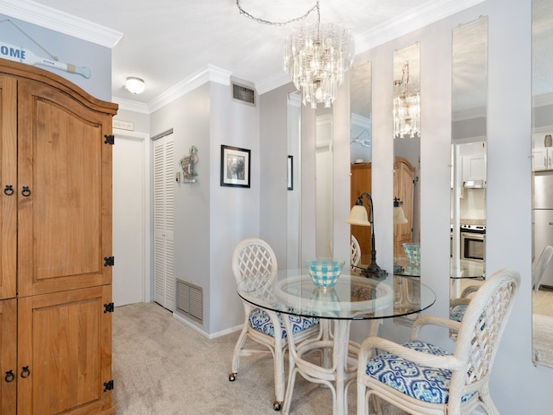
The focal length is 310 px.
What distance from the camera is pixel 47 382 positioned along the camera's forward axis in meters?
1.71

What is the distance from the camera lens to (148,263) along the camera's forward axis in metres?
4.28

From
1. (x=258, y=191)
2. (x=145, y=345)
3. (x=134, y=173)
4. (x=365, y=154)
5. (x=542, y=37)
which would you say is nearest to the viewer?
(x=542, y=37)

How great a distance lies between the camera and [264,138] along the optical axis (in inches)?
135

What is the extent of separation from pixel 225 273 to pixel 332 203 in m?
1.34

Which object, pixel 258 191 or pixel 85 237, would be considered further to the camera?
pixel 258 191

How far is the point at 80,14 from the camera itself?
2.17m

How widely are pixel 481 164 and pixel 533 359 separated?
1125 millimetres

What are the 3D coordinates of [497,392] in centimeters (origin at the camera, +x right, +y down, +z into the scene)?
(129, 108, 180)

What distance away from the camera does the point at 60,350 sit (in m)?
1.76

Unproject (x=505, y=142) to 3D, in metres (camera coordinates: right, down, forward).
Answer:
(1.33, -0.37, 1.79)

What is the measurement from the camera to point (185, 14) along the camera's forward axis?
220 centimetres

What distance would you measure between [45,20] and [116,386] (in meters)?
2.60

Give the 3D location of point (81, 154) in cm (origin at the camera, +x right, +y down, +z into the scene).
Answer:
(-116, -31, 186)

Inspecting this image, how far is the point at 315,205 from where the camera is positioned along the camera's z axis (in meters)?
2.92

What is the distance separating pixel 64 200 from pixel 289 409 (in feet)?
6.12

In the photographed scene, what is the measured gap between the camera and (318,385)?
223cm

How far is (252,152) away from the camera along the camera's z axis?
3457mm

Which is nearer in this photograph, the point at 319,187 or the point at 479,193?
the point at 479,193

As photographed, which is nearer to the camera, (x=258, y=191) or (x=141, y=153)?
(x=258, y=191)

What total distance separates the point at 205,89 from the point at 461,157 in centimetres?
242

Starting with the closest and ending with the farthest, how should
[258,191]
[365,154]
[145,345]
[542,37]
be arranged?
[542,37]
[365,154]
[145,345]
[258,191]

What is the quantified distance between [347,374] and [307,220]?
57.4 inches
